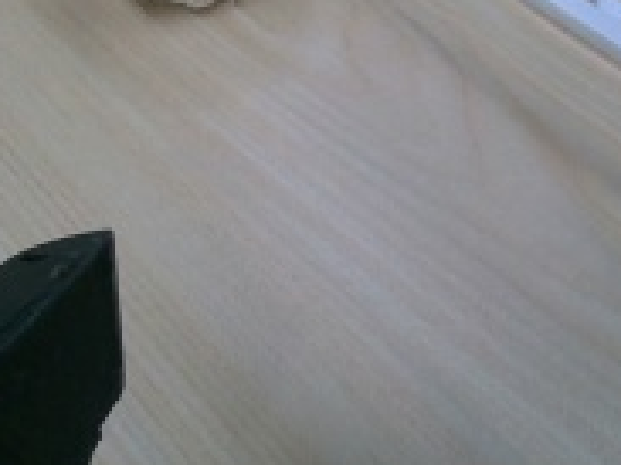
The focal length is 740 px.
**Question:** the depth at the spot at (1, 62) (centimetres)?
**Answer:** I'd say 20.0 cm.

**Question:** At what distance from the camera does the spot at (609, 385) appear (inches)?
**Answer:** 5.7 in or so.

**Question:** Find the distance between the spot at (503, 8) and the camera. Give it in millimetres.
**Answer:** Around 199 mm.

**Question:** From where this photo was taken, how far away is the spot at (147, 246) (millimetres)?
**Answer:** About 168 mm.

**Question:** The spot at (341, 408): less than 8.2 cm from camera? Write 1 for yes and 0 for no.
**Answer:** 0

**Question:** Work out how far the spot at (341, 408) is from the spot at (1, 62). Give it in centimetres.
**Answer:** About 13.1 cm, straight-line.

